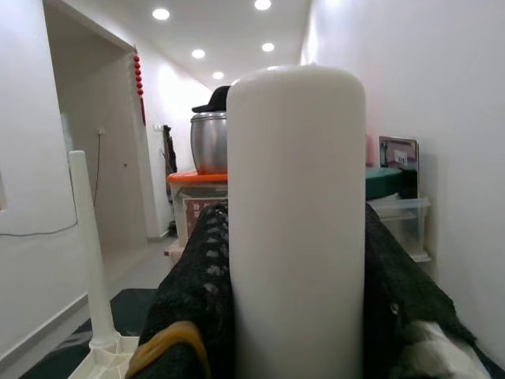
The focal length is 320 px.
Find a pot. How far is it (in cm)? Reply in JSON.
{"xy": [209, 148], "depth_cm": 117.6}
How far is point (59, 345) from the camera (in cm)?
61.4
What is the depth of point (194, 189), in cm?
115.2
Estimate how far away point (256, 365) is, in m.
0.062
